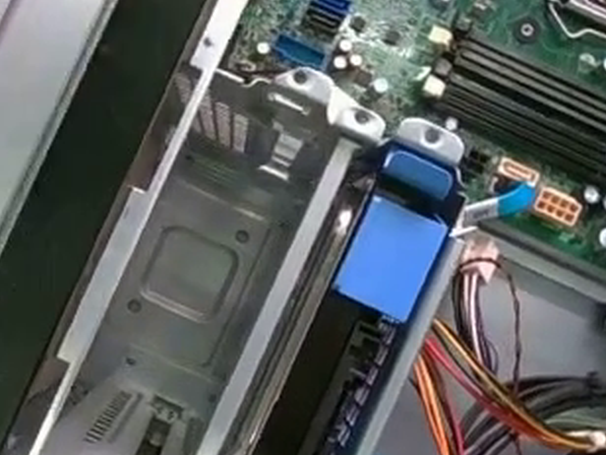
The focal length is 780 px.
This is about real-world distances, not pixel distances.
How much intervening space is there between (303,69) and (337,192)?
1.29 inches

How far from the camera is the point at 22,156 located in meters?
0.346

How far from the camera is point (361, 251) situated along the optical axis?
0.200 m

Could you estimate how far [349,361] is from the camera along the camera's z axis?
0.667 feet

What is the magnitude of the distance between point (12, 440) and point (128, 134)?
7.8cm

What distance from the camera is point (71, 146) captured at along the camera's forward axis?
6.98 inches

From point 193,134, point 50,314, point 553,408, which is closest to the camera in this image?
point 50,314

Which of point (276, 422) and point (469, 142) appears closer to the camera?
point (276, 422)

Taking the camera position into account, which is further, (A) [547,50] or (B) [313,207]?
(A) [547,50]

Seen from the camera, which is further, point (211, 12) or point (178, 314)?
point (178, 314)

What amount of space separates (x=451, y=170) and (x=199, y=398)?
0.624 feet

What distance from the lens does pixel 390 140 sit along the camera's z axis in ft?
0.656

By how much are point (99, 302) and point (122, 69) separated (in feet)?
0.182

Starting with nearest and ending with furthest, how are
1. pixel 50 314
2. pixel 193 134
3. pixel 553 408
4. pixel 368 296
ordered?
pixel 50 314 < pixel 368 296 < pixel 553 408 < pixel 193 134

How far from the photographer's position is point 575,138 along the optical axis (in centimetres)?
34.8

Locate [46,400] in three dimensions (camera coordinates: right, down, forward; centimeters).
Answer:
(-6.2, 4.2, 18.1)

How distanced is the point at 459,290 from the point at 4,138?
0.700 ft

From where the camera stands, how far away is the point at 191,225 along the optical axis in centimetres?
35.1

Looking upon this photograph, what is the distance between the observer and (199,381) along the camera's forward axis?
34.8cm

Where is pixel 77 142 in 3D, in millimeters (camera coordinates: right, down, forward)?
(-53, -20, 177)

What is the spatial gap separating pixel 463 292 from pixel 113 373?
6.19 inches

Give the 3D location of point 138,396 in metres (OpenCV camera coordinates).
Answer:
(-0.070, 0.072, 0.327)

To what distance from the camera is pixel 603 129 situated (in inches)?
13.78
